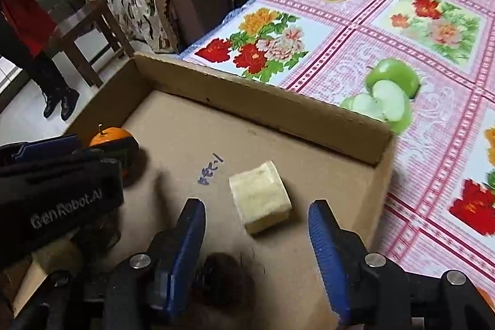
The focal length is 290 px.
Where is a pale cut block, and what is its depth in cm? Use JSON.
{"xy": [259, 197], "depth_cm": 14.0}
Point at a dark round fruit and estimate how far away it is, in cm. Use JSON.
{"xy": [222, 278], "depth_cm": 12.4}
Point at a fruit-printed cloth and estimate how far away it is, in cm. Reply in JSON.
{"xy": [479, 36], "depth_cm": 20.2}
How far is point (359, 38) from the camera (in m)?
0.229
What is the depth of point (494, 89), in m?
0.170
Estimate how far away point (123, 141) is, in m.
0.158
